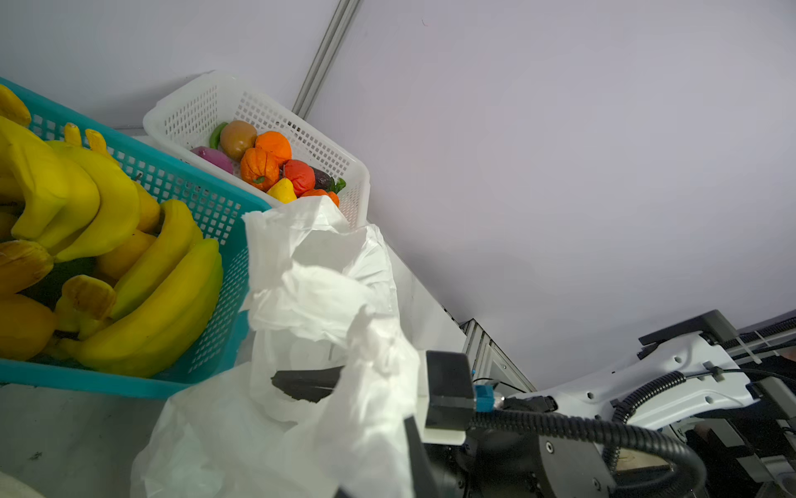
Operator: what's the side-to-side gap from the fingers to the teal basket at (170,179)
Robot: left 29.0 cm
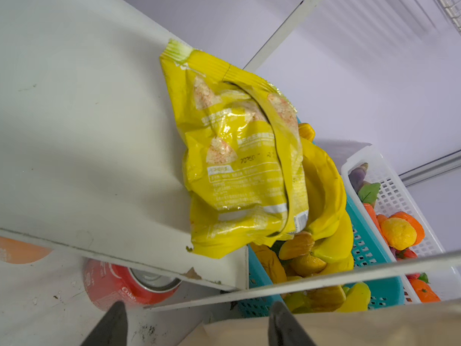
Operator: what's the side-to-side gap from the fingers to the small yellow snack packet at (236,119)
Robot: right 2.3 cm
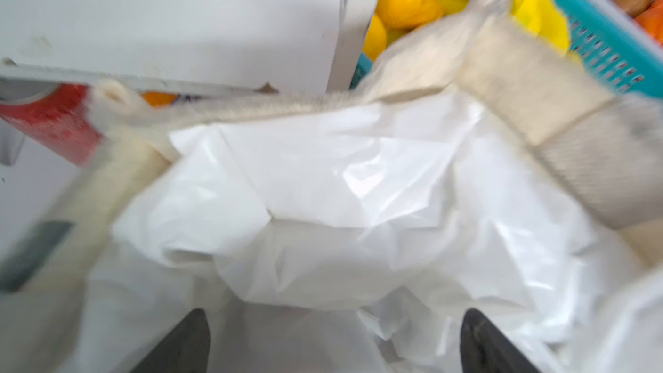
Operator: what's the side-to-side gap from the fingers to the teal basket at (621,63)
Robot: right 31.4 cm
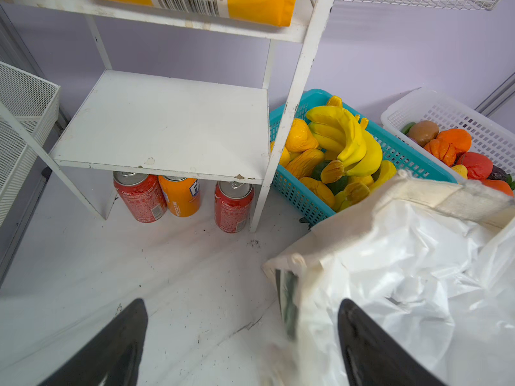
Operator: what's the side-to-side gap from the fingers to the plastic bag at (273,12)
Robot: right 2.0 cm
